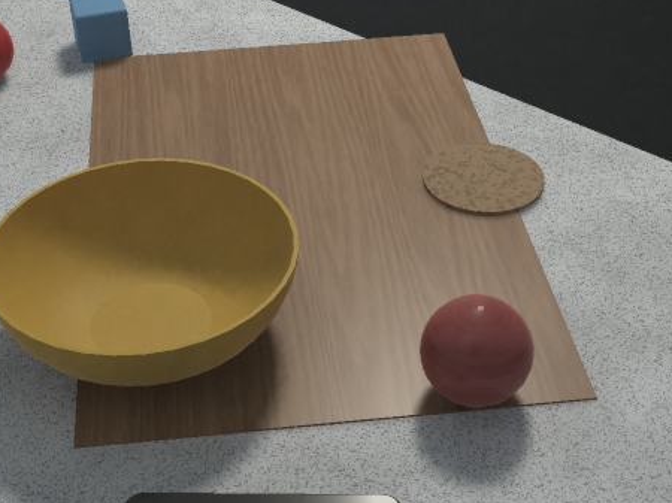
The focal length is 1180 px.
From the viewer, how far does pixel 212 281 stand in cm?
79.0

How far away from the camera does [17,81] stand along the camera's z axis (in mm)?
1016

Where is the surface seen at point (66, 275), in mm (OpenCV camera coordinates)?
(-180, 16, 780)

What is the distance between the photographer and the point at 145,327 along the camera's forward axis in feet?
2.485

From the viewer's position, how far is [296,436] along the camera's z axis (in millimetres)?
691

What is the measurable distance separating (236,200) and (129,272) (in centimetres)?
8.9

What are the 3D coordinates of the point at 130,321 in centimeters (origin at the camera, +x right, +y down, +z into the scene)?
(-13.4, 4.6, 76.2)

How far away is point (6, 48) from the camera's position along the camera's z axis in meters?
0.993

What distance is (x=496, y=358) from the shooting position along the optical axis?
665 millimetres

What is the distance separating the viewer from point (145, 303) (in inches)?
30.55

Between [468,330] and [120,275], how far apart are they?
257 mm

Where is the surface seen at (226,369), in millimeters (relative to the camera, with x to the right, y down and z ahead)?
(-69, 74, 733)

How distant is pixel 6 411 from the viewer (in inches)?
27.83

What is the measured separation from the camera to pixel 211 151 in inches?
36.44
